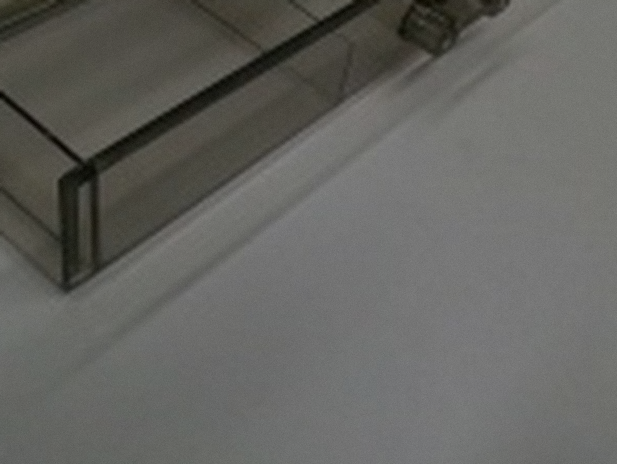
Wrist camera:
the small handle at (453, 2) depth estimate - 217 mm
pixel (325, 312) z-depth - 175 mm
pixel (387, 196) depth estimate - 197 mm
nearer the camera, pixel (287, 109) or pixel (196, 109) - pixel (196, 109)
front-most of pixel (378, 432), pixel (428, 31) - pixel (378, 432)
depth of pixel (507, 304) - 182 mm
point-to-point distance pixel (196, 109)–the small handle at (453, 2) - 83 mm
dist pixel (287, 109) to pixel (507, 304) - 62 mm
